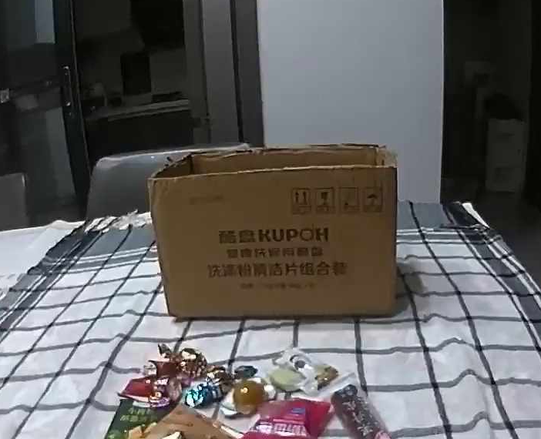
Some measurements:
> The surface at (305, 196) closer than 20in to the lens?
yes
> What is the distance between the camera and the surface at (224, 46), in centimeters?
around 163.9cm
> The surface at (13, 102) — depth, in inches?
around 70.3in
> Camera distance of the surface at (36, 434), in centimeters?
around 33.1cm
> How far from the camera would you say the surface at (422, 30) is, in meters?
around 1.414m
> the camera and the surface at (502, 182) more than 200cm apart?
yes
